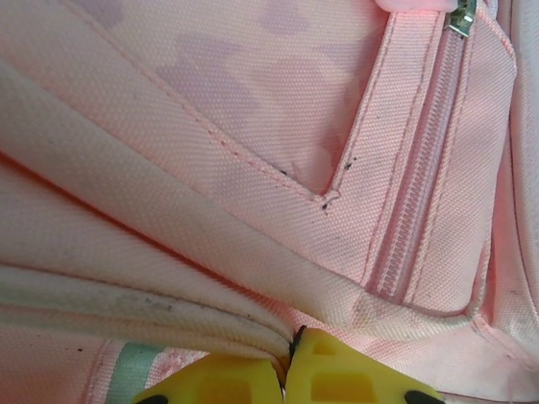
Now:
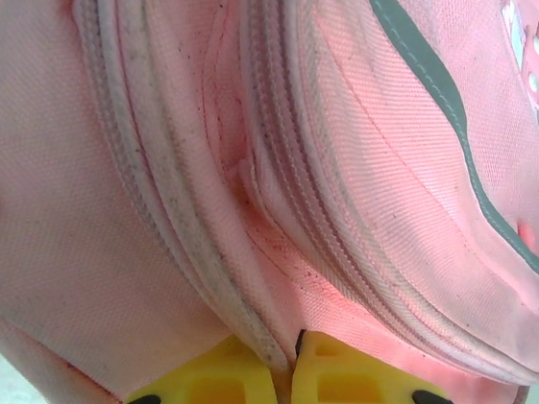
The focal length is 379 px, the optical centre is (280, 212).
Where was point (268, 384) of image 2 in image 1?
on the gripper
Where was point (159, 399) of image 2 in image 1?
on the gripper
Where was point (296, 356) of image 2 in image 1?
on the gripper
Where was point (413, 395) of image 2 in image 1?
on the gripper
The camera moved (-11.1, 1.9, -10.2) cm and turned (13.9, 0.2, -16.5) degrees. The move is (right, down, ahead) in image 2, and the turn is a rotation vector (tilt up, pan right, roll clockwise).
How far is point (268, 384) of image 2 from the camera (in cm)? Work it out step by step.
Same point in image 1: it moves with the camera, so can't triangulate
Estimated depth ≈ 6.7 cm
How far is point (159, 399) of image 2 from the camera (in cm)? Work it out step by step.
Same point in image 1: it moves with the camera, so can't triangulate
Estimated depth ≈ 6.2 cm
